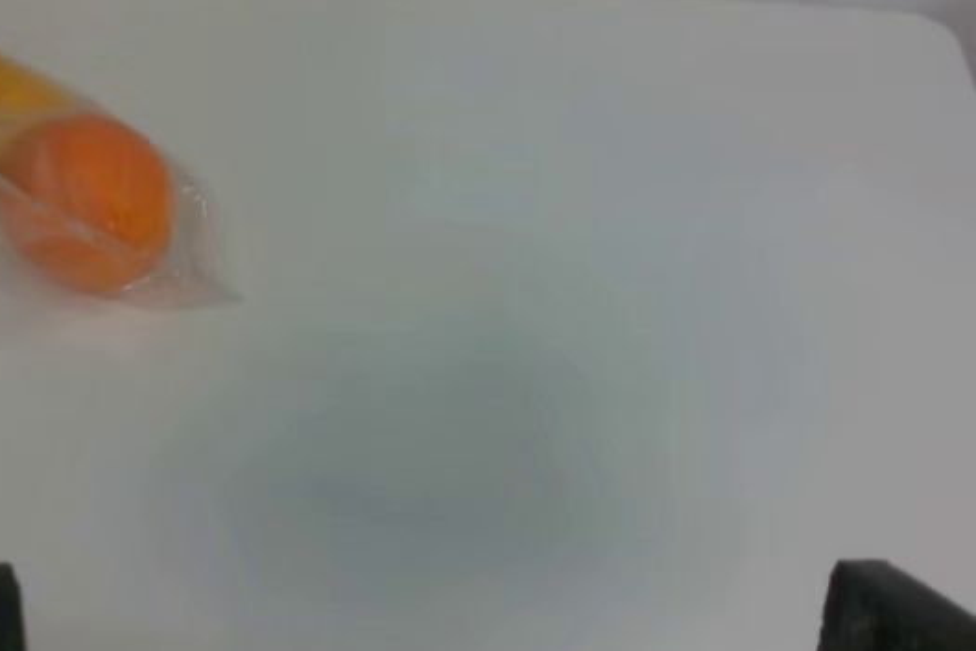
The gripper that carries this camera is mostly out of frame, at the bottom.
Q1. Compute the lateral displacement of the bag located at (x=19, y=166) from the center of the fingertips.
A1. Best guess: 14.9 centimeters left.

